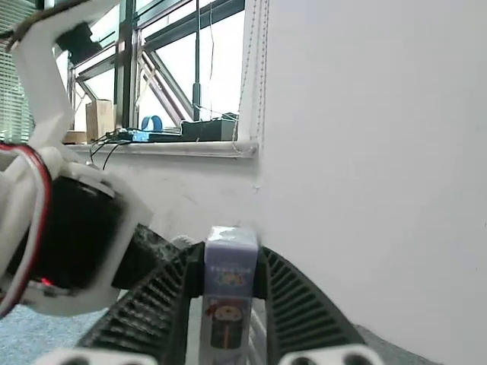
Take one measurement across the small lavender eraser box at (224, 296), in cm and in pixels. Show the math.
Real span ≈ 1.7 cm
Endpoints: (203, 295), (252, 298)
Span in the image = √((252 − 203)² + (298 − 295)²) = 49 px
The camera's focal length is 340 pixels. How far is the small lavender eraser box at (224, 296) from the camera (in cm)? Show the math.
Distance from the camera = focal length × real span ÷ span in the image = 340 × 1.7 ÷ 49 = 11.8 cm
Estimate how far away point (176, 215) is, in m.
0.885
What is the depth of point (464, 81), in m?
0.403
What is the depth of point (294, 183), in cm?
58.8
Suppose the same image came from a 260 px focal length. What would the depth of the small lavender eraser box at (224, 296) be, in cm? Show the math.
Distance from the camera = focal length × real span ÷ span in the image = 260 × 1.7 ÷ 49 = 9.0 cm
